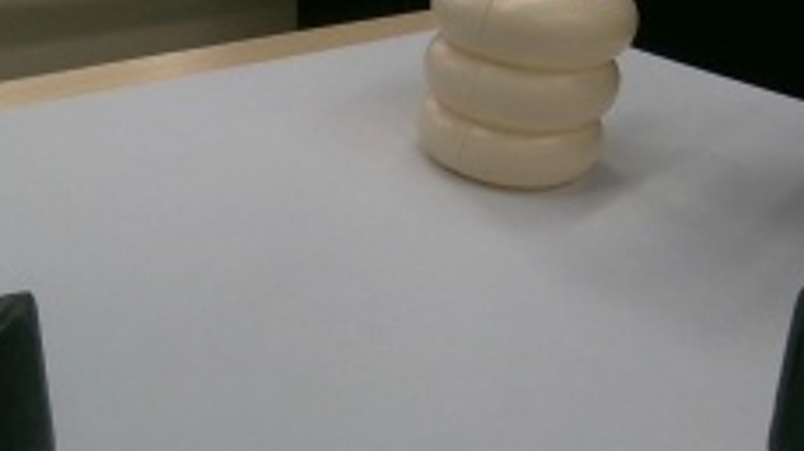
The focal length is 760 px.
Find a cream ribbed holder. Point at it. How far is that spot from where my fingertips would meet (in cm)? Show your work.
Where the fingertips would meet: pixel (397, 320), depth ≈ 11.4 cm
Cream ribbed holder: pixel (529, 43), depth ≈ 35.3 cm
Ahead = object depth - fingertip depth = 35.3 - 11.4 = 23.9 cm
Right of the fingertips ≈ 8.2 cm
Down from the fingertips ≈ -11.3 cm
Straight-line distance = √(ahead² + right² + down²) = √(23.9² + 8.2² + (-11.3)²) = 27.7 cm
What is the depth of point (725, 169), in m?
0.444
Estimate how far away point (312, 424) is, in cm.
24.5
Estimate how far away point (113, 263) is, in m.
0.314
